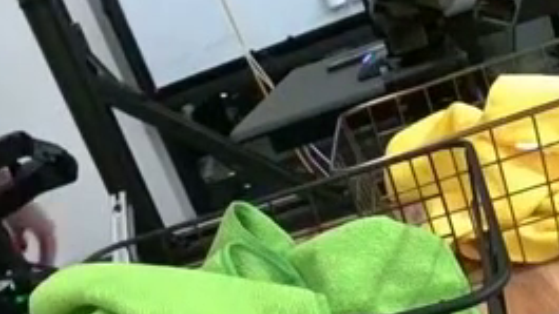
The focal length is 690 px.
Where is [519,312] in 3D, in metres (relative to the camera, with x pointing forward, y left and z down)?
(0.447, -0.163, 0.106)

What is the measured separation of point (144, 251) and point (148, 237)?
8.7 centimetres

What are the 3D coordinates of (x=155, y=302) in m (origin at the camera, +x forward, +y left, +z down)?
(0.349, 0.063, 0.075)

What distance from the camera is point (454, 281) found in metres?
0.410

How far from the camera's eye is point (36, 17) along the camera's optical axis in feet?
2.503

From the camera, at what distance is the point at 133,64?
12.183 feet

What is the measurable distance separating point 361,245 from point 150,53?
3.419 meters

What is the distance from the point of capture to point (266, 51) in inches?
144.37

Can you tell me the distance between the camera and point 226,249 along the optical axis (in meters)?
0.421

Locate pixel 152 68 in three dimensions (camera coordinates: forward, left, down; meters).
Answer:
(3.747, 0.665, -0.459)

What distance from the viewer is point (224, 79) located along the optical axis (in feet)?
12.427

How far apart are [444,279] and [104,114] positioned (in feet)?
1.592

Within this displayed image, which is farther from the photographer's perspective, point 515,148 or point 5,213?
point 5,213

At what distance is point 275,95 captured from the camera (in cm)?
154.9

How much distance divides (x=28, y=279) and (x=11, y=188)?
0.415 feet

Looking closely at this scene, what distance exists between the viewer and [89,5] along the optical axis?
3607mm

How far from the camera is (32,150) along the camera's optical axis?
1.040 meters

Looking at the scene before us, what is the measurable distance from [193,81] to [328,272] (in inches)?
136.79

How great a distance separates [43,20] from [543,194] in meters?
0.548
